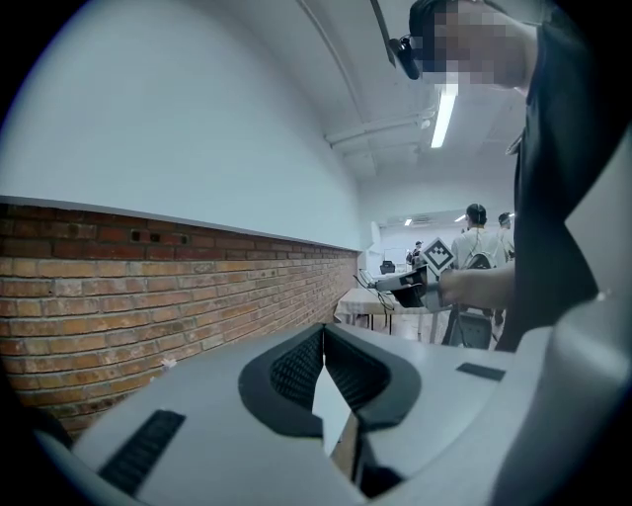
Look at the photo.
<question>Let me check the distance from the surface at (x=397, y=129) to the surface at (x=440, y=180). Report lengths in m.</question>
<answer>The vector from the surface at (x=397, y=129) to the surface at (x=440, y=180) has a length of 1.87 m.</answer>
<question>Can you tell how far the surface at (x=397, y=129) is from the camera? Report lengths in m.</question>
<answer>The z-distance from the camera to the surface at (x=397, y=129) is 1.42 m.</answer>
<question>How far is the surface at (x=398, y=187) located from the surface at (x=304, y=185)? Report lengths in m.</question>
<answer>The distance of the surface at (x=398, y=187) from the surface at (x=304, y=185) is about 2.67 m.</answer>
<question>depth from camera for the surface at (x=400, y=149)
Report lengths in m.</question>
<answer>Measured from the camera, the surface at (x=400, y=149) is 2.12 m away.</answer>
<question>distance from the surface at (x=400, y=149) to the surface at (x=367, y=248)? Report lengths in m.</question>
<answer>The 3D distance between the surface at (x=400, y=149) and the surface at (x=367, y=248) comes to 2.01 m.</answer>
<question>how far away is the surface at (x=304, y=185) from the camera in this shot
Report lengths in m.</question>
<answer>From the viewpoint of this photo, the surface at (x=304, y=185) is 1.13 m away.</answer>
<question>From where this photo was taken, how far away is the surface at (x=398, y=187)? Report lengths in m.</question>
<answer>The surface at (x=398, y=187) lies at roughly 2.85 m from the camera.</answer>
